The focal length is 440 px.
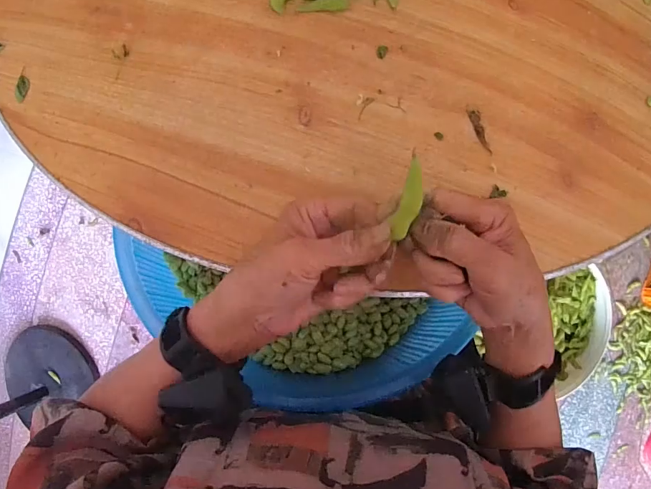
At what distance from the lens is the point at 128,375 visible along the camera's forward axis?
0.309 metres

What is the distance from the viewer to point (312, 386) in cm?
43.6

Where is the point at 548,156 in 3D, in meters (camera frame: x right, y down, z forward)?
(0.198, -0.078, 0.349)

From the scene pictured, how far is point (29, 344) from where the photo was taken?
114.9cm

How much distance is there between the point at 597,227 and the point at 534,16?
213 millimetres

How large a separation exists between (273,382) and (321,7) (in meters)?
0.373

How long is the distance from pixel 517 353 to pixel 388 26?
29.5cm

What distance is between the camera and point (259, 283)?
0.268m

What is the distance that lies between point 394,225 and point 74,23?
1.273 ft

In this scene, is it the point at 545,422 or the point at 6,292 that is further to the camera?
the point at 6,292

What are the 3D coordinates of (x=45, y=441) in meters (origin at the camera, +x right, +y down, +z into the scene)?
(-0.218, 0.153, 0.265)

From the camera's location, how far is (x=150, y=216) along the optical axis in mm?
355

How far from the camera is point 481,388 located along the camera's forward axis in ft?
1.045

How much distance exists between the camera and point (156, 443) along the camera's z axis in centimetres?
31.4

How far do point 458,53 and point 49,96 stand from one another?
39.7cm

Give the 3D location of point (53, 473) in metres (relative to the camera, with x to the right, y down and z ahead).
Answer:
(-0.207, 0.175, 0.254)

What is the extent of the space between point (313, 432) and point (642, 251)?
1.263 m

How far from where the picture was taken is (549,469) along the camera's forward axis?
12.34 inches

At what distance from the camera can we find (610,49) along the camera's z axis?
13.85 inches
